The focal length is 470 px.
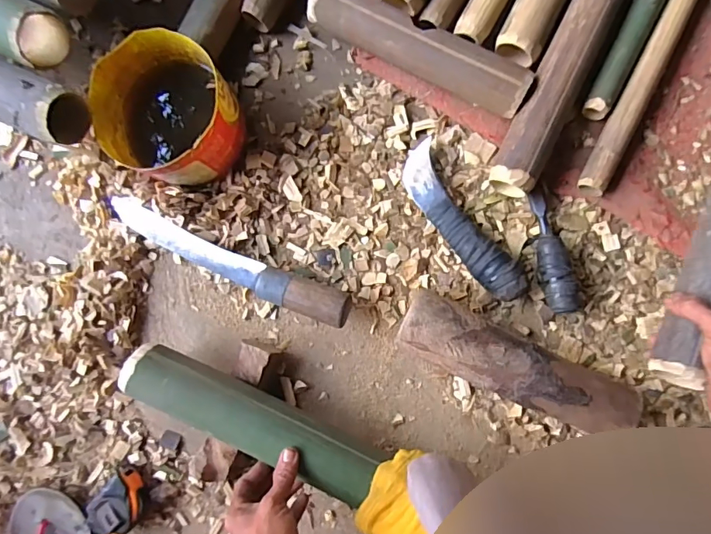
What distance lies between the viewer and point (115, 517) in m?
0.537

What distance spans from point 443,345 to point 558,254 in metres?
0.168

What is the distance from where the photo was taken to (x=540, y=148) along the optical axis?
0.506 metres

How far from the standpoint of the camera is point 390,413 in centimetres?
56.1

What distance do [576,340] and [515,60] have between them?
0.330m

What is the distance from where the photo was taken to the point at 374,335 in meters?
0.568

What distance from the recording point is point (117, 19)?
605 millimetres

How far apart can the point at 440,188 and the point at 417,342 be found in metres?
0.186

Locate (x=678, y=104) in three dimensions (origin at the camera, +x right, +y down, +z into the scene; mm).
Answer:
(380, -191, 550)

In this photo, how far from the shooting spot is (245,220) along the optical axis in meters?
0.580

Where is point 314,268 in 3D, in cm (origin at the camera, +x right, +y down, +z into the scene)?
(-5.1, 0.2, 57.7)

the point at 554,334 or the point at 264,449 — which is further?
the point at 554,334

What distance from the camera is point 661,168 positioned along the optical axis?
1.785 ft

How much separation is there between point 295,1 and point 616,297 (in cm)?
52.3

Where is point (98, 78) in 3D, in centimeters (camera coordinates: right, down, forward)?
(-28.0, -20.5, 50.9)

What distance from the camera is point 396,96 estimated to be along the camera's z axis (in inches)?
22.69

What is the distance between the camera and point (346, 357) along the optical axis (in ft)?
1.871

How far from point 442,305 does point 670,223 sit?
0.280 m

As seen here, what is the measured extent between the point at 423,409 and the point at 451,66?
397 millimetres

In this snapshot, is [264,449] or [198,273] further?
[198,273]
